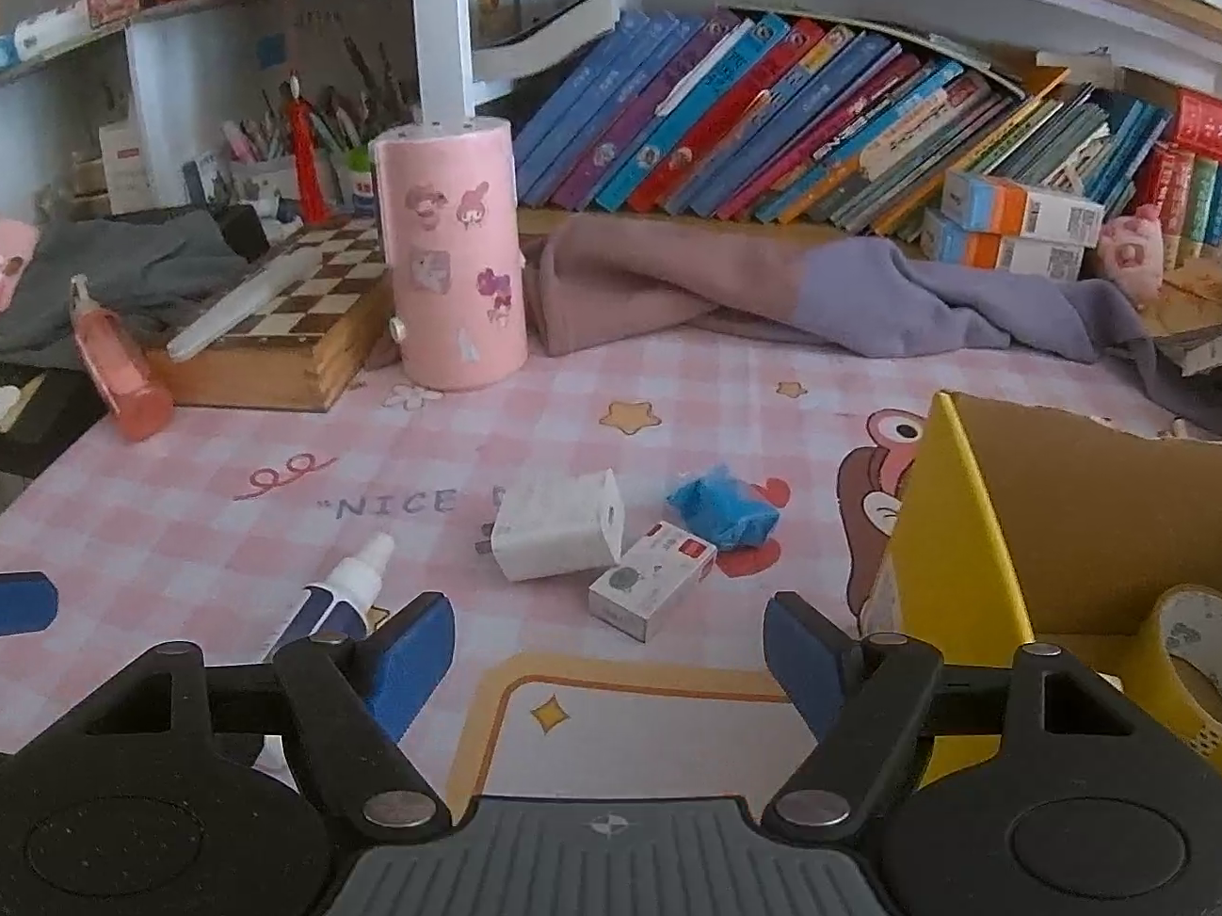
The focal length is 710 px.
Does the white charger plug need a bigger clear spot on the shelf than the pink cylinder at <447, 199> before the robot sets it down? no
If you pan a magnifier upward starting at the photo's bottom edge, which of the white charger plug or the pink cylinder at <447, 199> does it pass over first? the white charger plug
